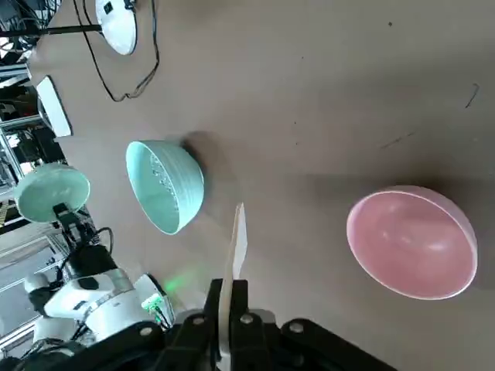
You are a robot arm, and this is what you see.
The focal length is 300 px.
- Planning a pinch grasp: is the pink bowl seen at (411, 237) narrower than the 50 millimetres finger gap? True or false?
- False
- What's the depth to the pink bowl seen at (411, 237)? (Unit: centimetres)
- I'd say 32.8 centimetres.
